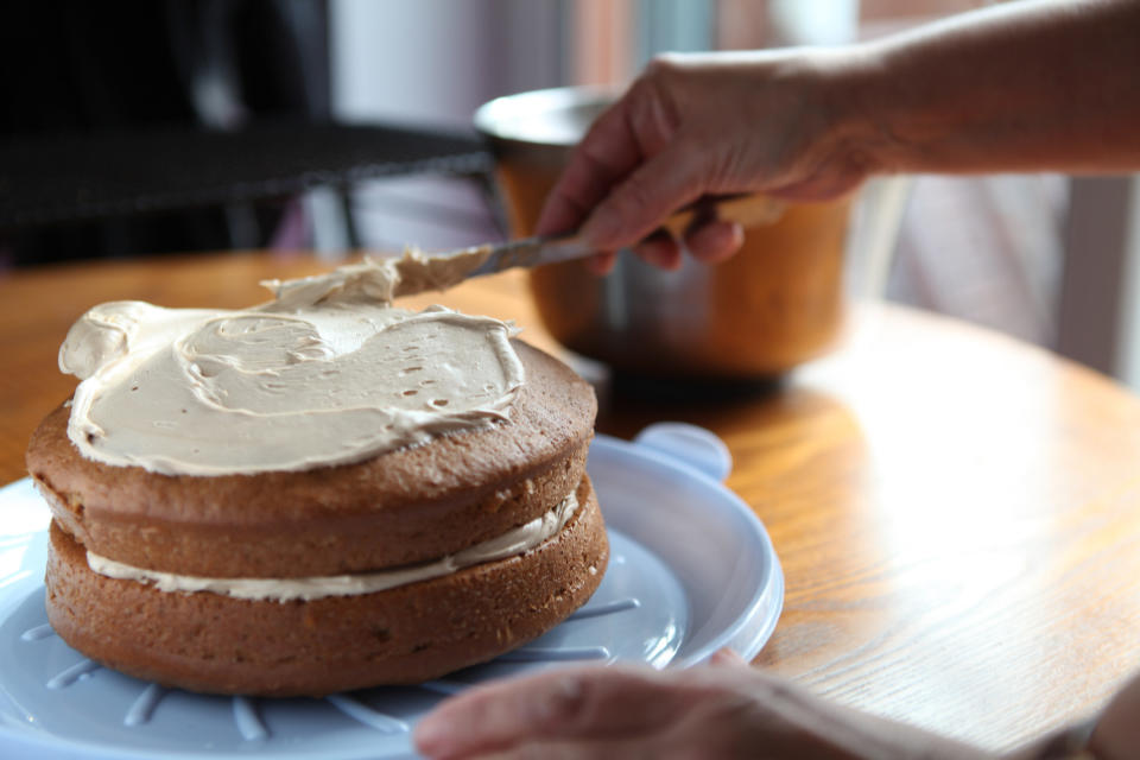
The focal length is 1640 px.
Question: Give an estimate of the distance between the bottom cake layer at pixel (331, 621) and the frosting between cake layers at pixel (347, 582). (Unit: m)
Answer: 0.015m.

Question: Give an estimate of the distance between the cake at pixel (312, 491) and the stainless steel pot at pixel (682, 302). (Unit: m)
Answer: 0.399m.

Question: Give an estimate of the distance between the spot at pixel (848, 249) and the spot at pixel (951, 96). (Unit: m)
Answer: 0.117m.

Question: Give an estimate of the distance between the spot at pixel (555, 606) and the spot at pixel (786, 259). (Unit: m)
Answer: 0.359m.

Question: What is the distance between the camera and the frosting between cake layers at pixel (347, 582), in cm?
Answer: 59.3cm.

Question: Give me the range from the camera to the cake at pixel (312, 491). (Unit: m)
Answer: 0.577m.

